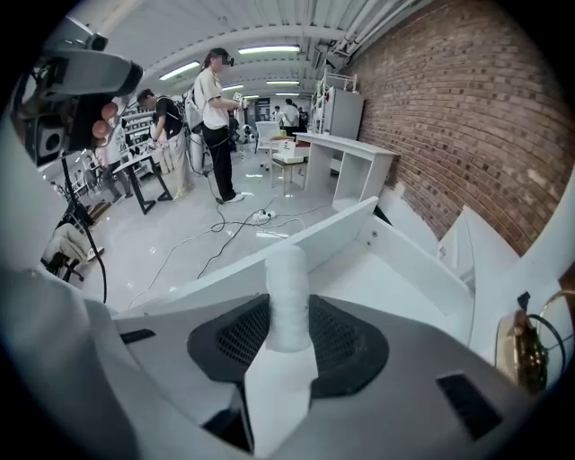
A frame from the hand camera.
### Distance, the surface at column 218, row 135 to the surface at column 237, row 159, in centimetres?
Around 229.1 centimetres.

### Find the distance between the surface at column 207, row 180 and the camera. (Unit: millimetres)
Approximately 2207 millimetres.

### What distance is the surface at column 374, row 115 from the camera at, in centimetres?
Roughly 147.4 centimetres from the viewpoint.

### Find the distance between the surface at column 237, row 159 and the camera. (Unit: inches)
Somewhere near 124.0 inches.

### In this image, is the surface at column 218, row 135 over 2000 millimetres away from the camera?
Nope.

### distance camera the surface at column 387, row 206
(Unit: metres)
It's 1.379 metres away.

